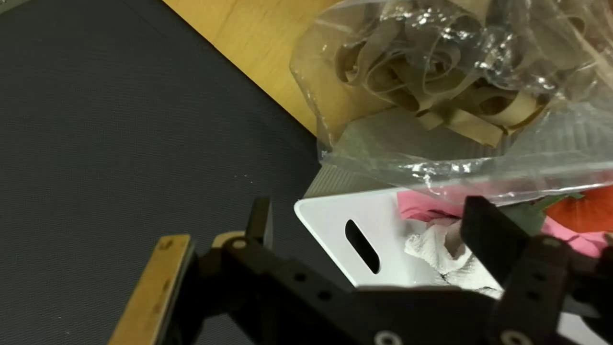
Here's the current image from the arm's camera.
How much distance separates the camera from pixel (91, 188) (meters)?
0.400 m
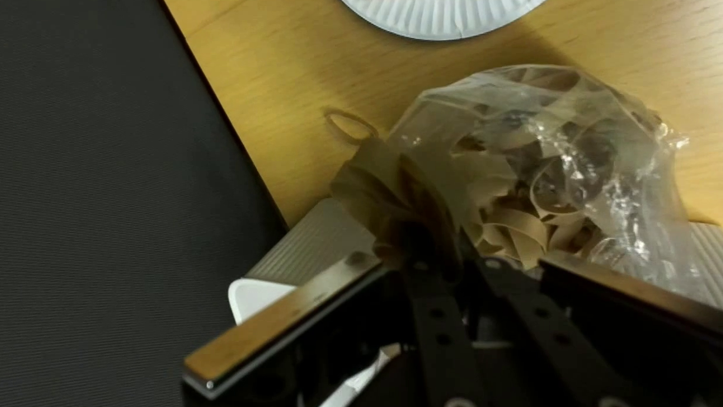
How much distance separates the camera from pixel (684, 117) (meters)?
0.322 m
